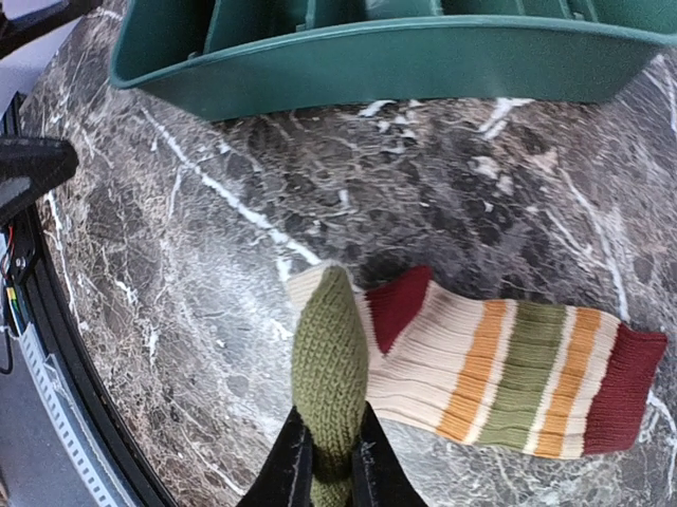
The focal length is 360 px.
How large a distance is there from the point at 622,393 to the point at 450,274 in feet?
0.405

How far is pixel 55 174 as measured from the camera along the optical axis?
0.286 feet

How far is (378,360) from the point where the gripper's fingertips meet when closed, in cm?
10.0

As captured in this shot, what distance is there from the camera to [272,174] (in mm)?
223

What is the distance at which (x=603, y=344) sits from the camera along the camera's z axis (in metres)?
0.149

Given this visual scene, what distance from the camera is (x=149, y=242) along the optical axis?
0.251 m

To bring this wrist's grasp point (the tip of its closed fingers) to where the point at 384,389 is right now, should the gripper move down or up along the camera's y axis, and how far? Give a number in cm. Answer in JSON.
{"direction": "down", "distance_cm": 2.3}

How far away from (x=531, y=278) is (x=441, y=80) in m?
0.113

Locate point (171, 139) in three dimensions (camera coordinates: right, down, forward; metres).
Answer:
(-0.121, -0.087, 0.253)

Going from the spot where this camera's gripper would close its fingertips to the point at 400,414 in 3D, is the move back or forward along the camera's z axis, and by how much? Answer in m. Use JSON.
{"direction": "forward", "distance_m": 0.092}

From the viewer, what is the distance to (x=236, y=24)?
0.185 metres

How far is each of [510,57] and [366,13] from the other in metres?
0.124

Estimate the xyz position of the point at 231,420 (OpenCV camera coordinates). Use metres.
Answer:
(-0.066, 0.113, 0.221)

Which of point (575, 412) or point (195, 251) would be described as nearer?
point (575, 412)

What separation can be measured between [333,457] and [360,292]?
0.442 ft

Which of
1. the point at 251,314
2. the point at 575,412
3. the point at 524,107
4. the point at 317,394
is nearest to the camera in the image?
the point at 317,394

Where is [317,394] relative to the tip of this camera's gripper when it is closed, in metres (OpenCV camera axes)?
(-0.003, -0.023, -0.022)

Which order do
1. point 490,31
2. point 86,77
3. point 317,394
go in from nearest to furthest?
point 317,394 → point 490,31 → point 86,77

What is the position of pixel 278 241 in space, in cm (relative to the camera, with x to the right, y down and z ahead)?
(-3.0, -0.7, 21.8)

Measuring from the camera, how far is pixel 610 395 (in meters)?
0.144

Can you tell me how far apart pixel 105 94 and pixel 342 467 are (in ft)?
1.236

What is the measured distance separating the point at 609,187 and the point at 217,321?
25.5 cm

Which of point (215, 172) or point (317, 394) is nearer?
point (317, 394)

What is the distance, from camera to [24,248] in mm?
305

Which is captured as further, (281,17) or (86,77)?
(86,77)

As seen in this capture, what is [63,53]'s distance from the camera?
33.8 cm

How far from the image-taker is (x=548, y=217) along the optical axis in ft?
0.562
